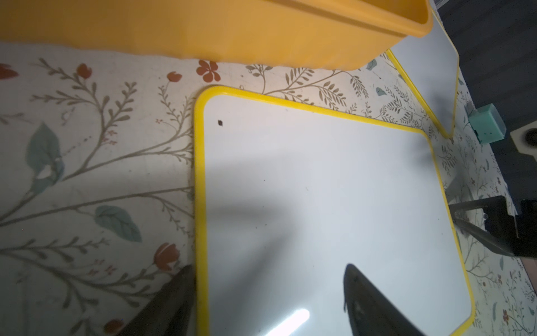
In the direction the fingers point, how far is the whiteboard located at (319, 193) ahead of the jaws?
Approx. 2.5 in.

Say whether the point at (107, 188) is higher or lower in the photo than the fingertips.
Higher.

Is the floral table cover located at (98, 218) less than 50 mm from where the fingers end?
no

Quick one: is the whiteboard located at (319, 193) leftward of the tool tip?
no

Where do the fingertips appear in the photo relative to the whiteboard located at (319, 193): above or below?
Below.

